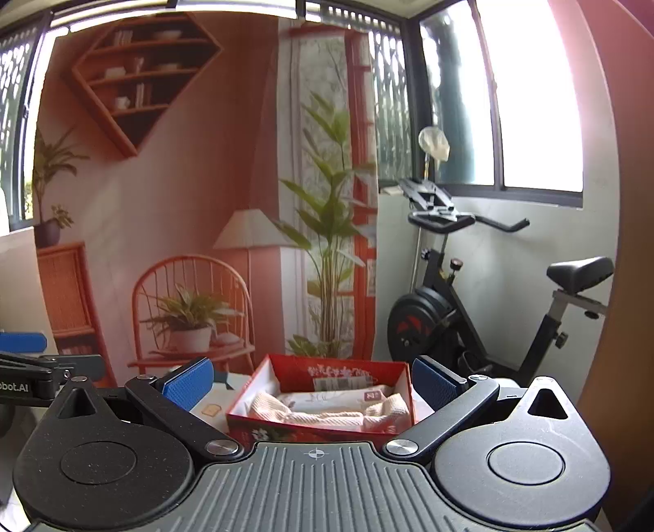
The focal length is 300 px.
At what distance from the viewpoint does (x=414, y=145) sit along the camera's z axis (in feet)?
5.468

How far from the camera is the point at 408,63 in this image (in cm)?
153.1

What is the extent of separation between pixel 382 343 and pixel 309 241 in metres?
0.825

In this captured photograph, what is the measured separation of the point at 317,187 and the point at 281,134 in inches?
8.76

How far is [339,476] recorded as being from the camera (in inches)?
1.95

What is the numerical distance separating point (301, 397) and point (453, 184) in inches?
58.10

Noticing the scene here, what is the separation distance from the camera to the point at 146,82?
2.319 ft

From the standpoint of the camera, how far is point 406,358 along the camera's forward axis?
1414 millimetres

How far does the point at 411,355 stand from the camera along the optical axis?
1382 mm

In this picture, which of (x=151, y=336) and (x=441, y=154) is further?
(x=441, y=154)

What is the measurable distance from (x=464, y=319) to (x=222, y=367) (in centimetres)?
93.3

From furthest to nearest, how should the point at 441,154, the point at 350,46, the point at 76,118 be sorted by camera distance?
1. the point at 441,154
2. the point at 350,46
3. the point at 76,118

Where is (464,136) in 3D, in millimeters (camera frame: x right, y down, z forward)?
(862, -842, 1420)

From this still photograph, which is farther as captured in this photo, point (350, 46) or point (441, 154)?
point (441, 154)

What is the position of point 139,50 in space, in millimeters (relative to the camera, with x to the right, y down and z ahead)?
(-571, -779, 658)

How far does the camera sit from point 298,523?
0.038m

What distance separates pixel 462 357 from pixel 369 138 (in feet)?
2.774

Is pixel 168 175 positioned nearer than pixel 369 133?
Yes

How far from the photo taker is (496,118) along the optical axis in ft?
3.805

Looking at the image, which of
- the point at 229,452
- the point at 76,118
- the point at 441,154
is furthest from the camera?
the point at 441,154

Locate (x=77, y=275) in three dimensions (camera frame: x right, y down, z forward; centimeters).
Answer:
(-74.8, -3.4, 76.8)

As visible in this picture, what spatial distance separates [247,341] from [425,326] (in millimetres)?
769

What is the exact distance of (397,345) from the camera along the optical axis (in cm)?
147.5
